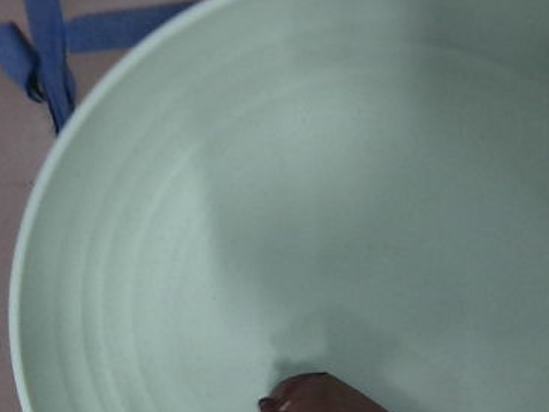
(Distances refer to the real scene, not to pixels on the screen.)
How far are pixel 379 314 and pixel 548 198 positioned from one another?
0.057 metres

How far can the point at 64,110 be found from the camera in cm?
20.0

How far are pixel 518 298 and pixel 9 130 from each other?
0.154m

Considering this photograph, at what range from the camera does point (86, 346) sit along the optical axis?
0.203 meters

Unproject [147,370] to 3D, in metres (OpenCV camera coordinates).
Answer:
(-0.039, 0.050, 0.211)

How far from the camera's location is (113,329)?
0.676 ft

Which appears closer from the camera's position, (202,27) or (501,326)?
(202,27)

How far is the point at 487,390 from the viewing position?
209mm

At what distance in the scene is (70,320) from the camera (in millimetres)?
198

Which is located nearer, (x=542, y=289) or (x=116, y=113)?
(x=116, y=113)

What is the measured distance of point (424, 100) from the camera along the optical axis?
0.188 meters

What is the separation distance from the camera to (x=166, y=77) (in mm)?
177

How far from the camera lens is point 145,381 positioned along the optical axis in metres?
0.212

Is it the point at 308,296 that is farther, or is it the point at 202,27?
the point at 308,296

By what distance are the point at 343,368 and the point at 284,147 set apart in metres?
0.070

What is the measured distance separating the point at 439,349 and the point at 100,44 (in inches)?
5.17

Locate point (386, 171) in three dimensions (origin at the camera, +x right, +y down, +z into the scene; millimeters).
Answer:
(31, -10, 195)

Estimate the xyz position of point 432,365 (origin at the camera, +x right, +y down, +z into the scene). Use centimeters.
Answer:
(4.7, 4.8, 20.8)

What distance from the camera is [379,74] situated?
0.612 feet

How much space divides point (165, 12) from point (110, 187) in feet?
0.164

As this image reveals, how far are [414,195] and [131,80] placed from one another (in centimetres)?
8.3
